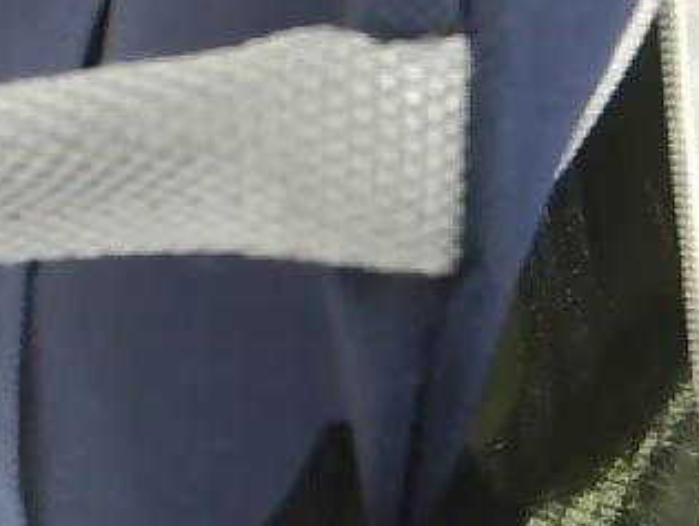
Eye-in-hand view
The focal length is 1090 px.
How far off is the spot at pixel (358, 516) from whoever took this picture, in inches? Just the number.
3.8
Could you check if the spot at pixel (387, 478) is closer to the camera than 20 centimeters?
yes
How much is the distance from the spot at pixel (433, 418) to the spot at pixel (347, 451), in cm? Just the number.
1.1
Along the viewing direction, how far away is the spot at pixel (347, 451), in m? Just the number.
0.109
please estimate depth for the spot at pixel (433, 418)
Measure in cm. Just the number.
10.3
